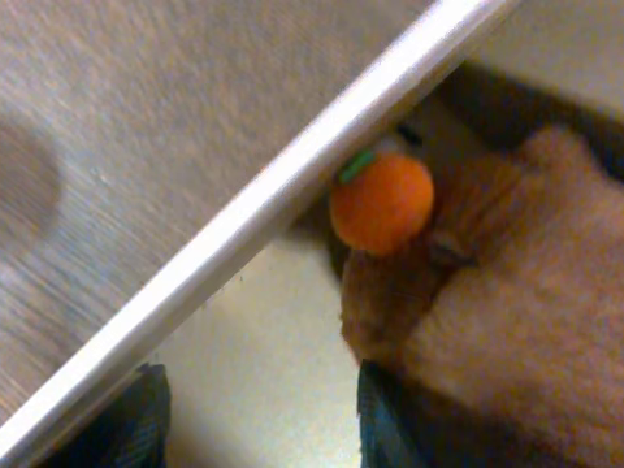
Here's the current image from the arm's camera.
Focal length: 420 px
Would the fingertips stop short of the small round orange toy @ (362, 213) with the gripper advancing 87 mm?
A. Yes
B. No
B
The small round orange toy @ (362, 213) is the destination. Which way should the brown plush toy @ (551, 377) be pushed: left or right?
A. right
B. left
B
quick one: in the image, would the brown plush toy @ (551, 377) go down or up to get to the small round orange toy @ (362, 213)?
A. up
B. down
A
